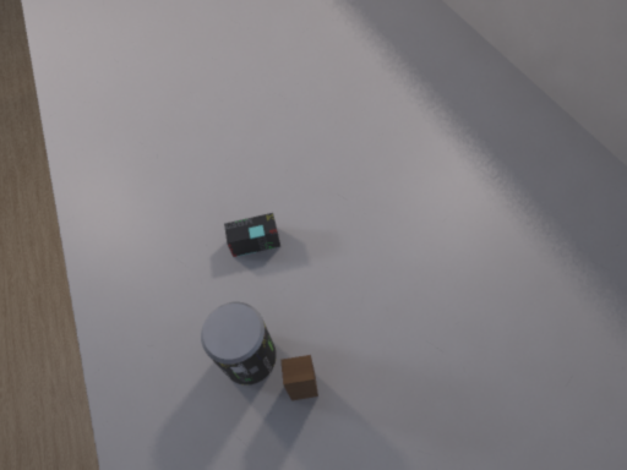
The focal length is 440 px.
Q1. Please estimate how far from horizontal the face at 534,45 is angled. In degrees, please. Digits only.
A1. 90

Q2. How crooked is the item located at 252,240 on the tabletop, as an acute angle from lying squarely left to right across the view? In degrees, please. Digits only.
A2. 13

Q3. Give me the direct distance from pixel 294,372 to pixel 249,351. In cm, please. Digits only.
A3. 5.6

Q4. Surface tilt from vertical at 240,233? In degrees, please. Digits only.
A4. 89

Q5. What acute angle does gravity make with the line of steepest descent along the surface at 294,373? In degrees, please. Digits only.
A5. 90

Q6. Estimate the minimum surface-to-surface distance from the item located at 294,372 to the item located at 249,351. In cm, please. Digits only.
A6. 2.4

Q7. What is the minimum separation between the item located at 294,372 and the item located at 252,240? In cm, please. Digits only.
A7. 19.9

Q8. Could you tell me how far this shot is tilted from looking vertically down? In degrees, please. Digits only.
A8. 32

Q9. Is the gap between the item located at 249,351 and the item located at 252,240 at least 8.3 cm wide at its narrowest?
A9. Yes

